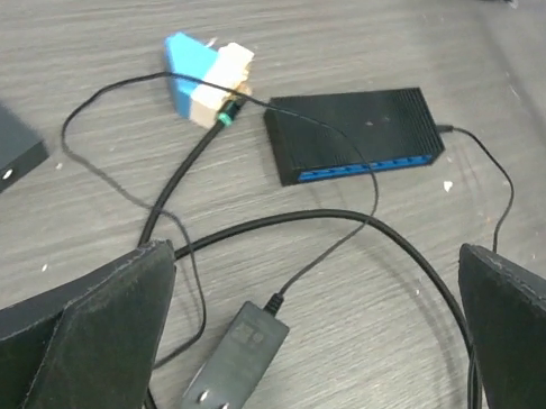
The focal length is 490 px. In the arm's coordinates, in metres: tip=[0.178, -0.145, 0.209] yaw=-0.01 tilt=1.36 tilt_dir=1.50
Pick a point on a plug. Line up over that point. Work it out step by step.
Plug: pixel (233, 371)
Spot straight below the gripper: (245, 342)
Error right in the image ≈ -0.006 m
Error up in the image ≈ -0.016 m
Image right, in the arm's axes = (cos(yaw), sin(yaw)) = (cos(-0.01), sin(-0.01)) = (1.000, -0.010)
Image up, in the arm's axes = (-sin(yaw), cos(yaw)) = (0.010, 1.000)
Move = error right × image right + error up × image up = -0.006 × (1.000, -0.010) + (-0.016) × (0.010, 1.000) = (-0.006, -0.016) m
New position = tip + move = (0.178, -0.145) + (-0.006, -0.016) = (0.172, -0.161) m
Length of the move = √((-0.006)² + (-0.016)²) = 0.017 m
Lined up before moving (within 0.02 m)? 0.017 < 0.02, so yes
